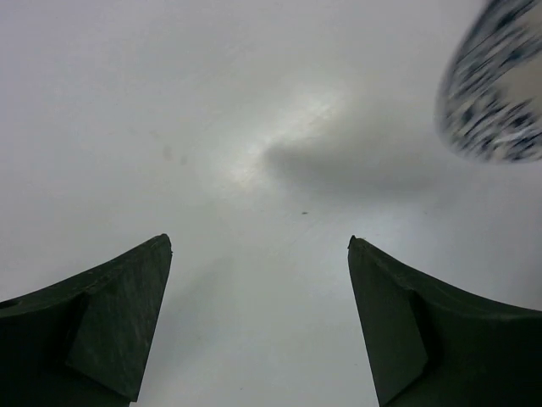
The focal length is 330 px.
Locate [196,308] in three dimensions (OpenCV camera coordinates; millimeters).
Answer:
(-77, 104, 329)

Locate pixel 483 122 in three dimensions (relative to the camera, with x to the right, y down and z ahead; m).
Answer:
(0.151, -0.059, 0.238)

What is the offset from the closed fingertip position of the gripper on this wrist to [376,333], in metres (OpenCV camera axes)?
(0.041, 0.025, -0.038)

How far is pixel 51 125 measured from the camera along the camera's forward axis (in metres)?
0.304

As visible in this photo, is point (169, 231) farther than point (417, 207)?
No

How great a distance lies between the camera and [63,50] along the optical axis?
31.0 cm

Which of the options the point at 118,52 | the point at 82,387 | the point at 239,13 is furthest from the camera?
the point at 239,13

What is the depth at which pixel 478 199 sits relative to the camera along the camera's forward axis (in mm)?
419

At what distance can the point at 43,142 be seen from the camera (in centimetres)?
30.2

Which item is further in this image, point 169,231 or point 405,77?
point 405,77

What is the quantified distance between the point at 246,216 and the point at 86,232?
0.495 feet

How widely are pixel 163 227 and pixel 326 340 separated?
8.34 inches

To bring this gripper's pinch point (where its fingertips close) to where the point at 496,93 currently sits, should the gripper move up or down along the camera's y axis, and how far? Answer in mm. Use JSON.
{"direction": "up", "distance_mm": 95}

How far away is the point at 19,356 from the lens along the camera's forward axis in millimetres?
61

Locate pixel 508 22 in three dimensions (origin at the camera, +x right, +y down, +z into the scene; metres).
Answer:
(0.144, -0.111, 0.202)

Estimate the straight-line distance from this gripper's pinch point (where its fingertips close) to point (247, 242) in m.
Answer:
0.198

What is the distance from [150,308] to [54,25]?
0.321 m

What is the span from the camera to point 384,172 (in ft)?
1.270

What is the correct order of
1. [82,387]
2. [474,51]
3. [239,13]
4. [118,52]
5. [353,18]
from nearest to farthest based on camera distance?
[82,387] < [474,51] < [118,52] < [239,13] < [353,18]

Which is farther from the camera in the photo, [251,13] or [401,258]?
[401,258]

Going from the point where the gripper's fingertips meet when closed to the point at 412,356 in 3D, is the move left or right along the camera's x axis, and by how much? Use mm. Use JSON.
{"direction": "right", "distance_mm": 41}

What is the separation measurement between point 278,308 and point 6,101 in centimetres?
32.3

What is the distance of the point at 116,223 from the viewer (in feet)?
1.030

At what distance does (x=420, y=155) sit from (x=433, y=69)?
11.1 centimetres

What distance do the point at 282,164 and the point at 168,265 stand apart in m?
0.226

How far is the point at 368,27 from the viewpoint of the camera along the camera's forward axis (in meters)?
0.390

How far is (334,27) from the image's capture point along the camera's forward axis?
1.243 feet
